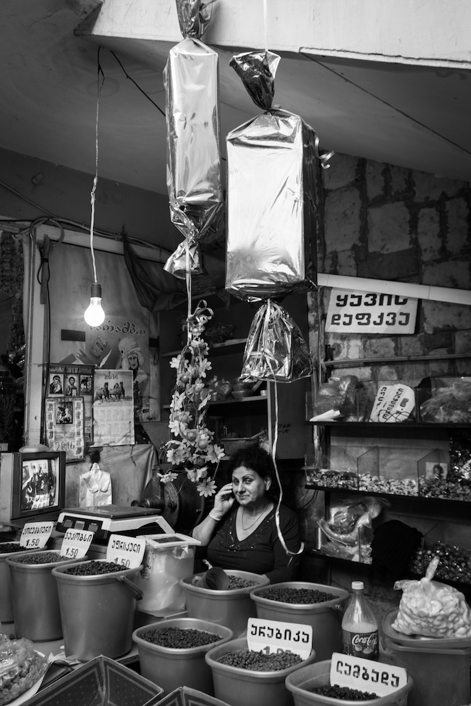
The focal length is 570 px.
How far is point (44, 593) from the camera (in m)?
1.860
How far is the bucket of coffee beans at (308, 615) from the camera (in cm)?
147.3
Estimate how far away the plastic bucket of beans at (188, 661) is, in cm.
139.2
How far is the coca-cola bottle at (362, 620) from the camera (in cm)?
136.8
